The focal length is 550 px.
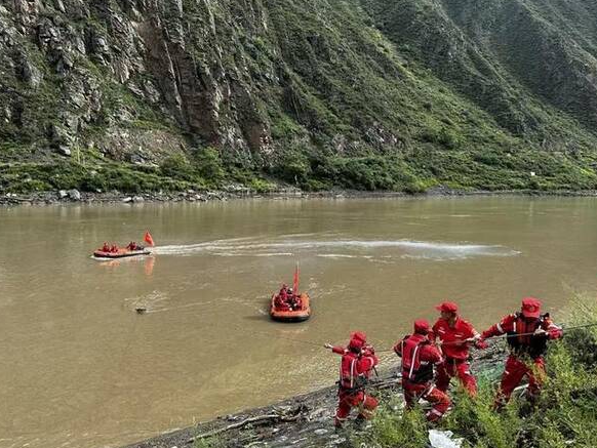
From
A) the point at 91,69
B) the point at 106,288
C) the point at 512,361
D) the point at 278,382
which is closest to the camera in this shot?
the point at 512,361

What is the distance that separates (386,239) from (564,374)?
3143 cm

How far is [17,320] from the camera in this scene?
1877 cm

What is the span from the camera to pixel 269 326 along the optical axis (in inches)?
724

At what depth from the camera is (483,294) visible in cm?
2334

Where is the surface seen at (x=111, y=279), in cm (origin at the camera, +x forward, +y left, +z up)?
(2578, 876, -259)

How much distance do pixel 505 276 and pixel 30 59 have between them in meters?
68.8

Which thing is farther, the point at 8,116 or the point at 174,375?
the point at 8,116

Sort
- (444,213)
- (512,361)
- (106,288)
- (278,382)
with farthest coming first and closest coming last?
1. (444,213)
2. (106,288)
3. (278,382)
4. (512,361)

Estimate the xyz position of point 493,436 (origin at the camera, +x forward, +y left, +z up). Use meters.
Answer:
(6.75, -2.40, -2.61)

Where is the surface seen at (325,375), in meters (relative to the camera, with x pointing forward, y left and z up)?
(13.95, -0.69, -3.85)

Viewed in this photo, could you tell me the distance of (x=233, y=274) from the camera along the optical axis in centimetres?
2699

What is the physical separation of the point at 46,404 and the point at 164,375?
279 centimetres

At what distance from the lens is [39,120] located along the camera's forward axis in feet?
227

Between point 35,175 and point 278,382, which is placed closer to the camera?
point 278,382

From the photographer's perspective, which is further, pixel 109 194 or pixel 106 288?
pixel 109 194

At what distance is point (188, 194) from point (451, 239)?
39386 millimetres

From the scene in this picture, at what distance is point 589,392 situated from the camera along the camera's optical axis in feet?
24.3

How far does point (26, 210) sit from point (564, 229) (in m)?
49.6

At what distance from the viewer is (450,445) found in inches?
272

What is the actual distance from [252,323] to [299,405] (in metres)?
7.57

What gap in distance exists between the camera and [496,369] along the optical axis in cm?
1120

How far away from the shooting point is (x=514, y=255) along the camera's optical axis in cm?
3342
